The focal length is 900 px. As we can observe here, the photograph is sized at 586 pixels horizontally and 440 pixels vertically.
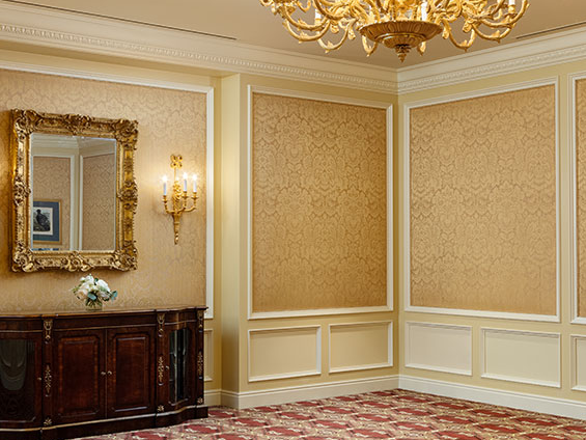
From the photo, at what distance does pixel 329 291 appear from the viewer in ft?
29.7

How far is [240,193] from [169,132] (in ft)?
2.79

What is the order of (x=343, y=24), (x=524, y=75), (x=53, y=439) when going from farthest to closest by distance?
(x=524, y=75)
(x=53, y=439)
(x=343, y=24)

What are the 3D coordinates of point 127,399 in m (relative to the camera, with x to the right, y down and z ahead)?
(-1.35, 1.46, 7.33)

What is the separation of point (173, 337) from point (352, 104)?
3.16m

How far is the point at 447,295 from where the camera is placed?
357 inches

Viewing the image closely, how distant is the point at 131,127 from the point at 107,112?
24 centimetres

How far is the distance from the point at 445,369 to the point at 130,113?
3.97 meters

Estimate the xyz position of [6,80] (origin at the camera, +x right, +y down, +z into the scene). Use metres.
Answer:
(-2.33, -1.13, 7.44)

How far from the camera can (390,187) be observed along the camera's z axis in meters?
9.57

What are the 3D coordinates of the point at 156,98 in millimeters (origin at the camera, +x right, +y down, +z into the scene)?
(-1233, -1096, 8223)

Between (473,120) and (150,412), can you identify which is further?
(473,120)

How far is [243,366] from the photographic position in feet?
27.4

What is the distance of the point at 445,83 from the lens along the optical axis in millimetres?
9125

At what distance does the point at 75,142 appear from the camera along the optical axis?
771 centimetres

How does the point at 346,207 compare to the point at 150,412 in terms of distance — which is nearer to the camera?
the point at 150,412

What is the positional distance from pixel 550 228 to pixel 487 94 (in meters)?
1.48

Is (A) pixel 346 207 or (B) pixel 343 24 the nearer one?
(B) pixel 343 24

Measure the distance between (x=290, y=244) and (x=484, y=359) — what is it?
2.17 metres

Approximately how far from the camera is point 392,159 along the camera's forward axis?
9.59 meters

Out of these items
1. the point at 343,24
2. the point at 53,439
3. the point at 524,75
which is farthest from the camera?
the point at 524,75

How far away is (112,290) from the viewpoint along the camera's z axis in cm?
789

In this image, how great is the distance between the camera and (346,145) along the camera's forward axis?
9.22 meters
